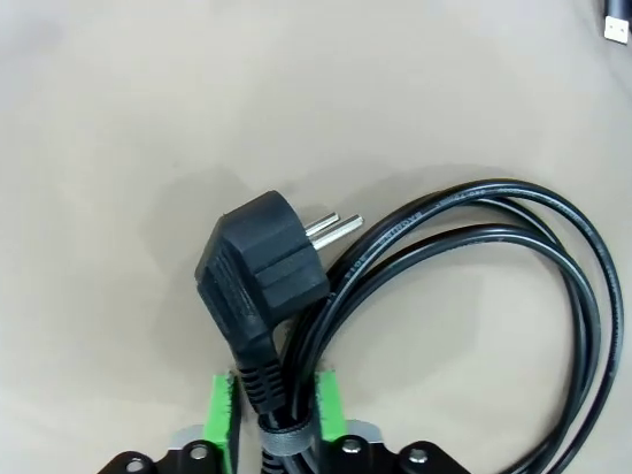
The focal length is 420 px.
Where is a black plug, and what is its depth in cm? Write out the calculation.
Location: (261, 273)
Edge pixels: (198, 267), (299, 310)
Size in the image = √((299 − 198)² + (310 − 267)²) = 110 px
True size ≈ 3.2 cm
Depth = focal length × true size ÷ size in the image = 420 × 3.2 ÷ 110 = 12.2 cm
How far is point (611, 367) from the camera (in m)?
0.152
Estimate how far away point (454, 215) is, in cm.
14.2
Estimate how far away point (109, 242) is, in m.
0.143
